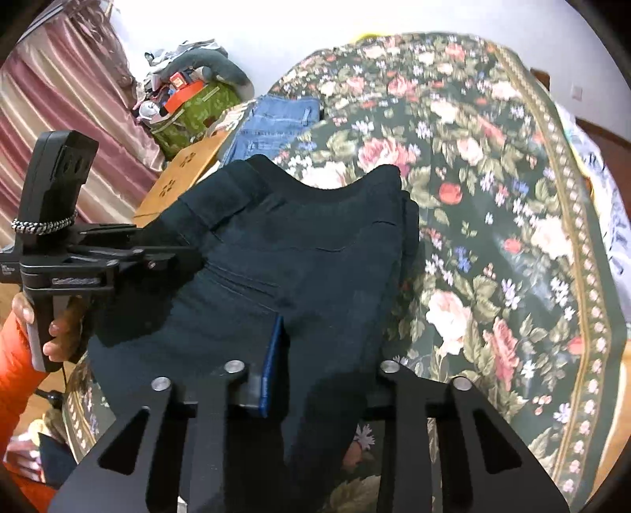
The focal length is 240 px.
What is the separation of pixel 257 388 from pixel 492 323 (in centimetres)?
18.2

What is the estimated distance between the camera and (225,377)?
0.071 metres

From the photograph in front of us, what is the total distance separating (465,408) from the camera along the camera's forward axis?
0.170 ft

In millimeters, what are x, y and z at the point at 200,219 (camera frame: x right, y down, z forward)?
(-87, -35, 184)

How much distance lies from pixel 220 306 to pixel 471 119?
0.352m

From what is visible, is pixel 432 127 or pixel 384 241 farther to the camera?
pixel 432 127

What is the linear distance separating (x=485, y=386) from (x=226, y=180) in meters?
0.257

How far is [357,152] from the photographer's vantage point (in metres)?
0.245

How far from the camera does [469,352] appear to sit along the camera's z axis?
130 millimetres

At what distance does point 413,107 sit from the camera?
0.250m

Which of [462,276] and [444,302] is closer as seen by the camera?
[444,302]

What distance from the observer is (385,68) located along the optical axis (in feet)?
1.377

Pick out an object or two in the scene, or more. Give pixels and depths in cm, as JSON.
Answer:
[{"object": "pants", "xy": [296, 237], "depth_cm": 16.7}]

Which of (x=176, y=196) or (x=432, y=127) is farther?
(x=176, y=196)

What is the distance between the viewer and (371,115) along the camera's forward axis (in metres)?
0.263

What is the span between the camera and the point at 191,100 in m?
1.130

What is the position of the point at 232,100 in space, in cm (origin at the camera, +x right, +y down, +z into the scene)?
(-53.7, -113.8, 139.0)

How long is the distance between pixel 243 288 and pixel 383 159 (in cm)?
19.5
